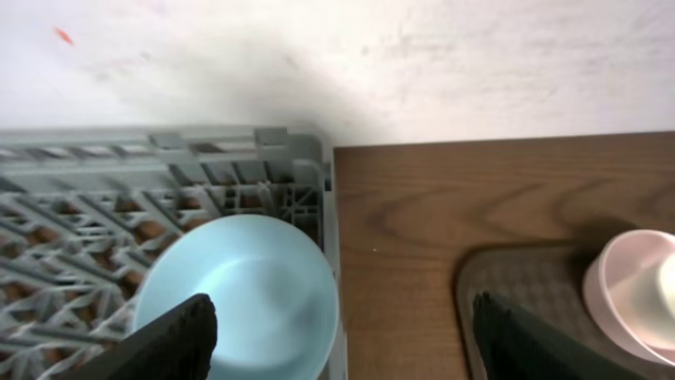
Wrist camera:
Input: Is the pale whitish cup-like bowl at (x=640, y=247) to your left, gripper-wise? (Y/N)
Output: N
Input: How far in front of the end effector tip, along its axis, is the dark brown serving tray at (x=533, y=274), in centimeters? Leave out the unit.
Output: 19.9
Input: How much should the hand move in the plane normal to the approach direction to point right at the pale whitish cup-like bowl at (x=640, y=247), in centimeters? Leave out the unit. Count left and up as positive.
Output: -28.2, -11.5
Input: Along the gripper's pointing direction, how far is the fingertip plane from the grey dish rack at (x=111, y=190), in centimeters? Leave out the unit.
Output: 25.3
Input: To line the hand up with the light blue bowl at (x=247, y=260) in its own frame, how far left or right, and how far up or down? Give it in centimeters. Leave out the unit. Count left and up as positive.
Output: 6.7, -8.2
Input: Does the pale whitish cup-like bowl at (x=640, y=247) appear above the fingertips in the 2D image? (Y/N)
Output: Y
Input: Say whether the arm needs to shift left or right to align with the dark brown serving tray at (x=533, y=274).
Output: right
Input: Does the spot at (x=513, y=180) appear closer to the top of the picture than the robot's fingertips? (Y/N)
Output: Y
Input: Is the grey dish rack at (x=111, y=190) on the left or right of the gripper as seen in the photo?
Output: left
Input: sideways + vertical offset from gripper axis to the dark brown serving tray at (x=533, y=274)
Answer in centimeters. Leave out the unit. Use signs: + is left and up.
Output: -19.4, -15.4
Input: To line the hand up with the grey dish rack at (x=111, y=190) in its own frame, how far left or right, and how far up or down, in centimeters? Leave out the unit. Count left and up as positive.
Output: 24.4, -8.7
